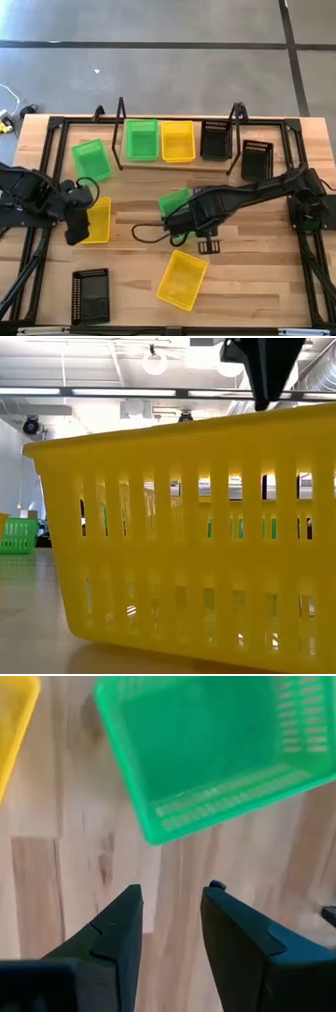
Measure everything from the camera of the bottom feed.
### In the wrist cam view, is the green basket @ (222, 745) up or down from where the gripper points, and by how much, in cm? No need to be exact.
5cm up

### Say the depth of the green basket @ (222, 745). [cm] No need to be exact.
about 25cm

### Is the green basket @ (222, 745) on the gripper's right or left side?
right

